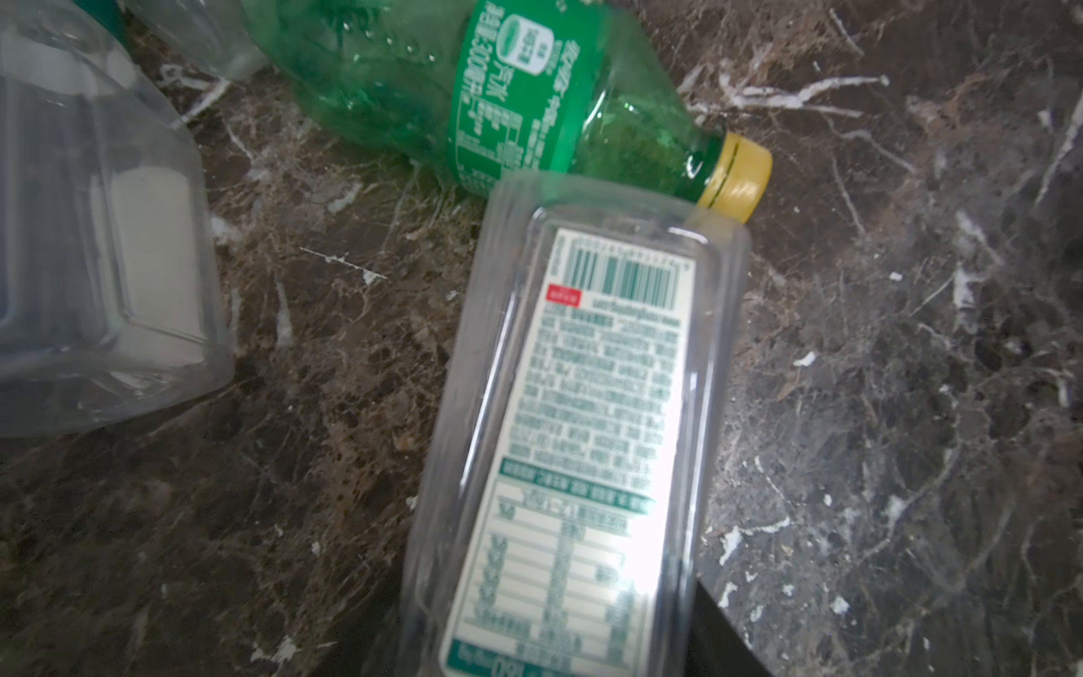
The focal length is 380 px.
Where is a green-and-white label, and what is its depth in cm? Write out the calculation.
Pixel: (562, 570)
Opposite edges: (496, 448), (669, 492)
Size in the image = √((669 − 496)² + (492 − 448)²) = 179 px
True size ≈ 2.9 cm
Distance = focal length × true size / size in the image = 380 × 2.9 / 179 = 6.2 cm
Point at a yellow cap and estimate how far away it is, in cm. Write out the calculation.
Pixel: (742, 170)
Opposite edges: (714, 168), (764, 189)
Size in the image = √((764 − 714)² + (189 − 168)²) = 54 px
True size ≈ 1.7 cm
Distance = focal length × true size / size in the image = 380 × 1.7 / 54 = 12.0 cm
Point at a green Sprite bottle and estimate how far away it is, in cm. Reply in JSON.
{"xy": [494, 88], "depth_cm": 10.0}
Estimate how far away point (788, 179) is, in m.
0.167
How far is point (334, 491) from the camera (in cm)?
13.0
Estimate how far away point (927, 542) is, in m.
0.142
